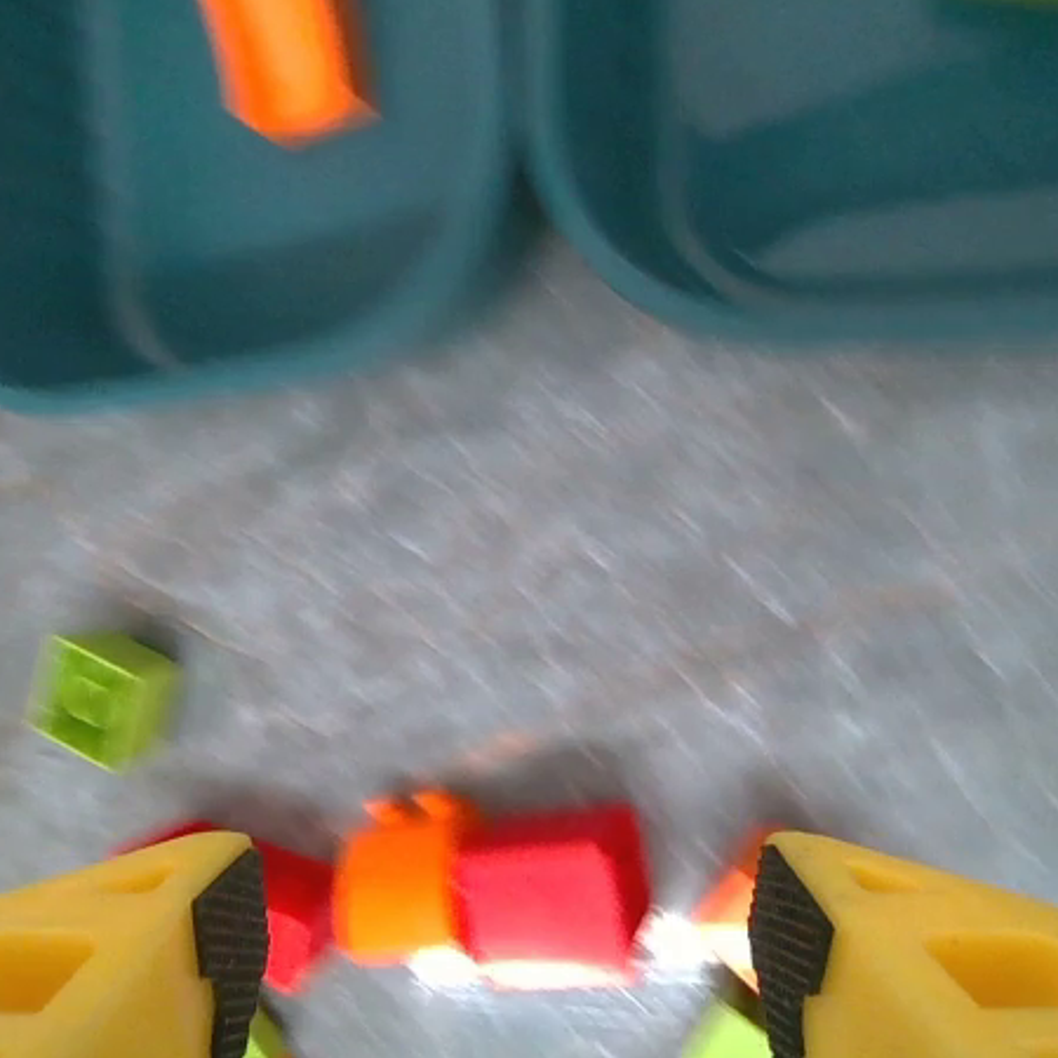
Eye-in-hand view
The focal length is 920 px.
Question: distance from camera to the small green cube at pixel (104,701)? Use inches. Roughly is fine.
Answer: Approximately 11 in.

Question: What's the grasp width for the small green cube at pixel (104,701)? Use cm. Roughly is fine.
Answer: Just about 4 cm.

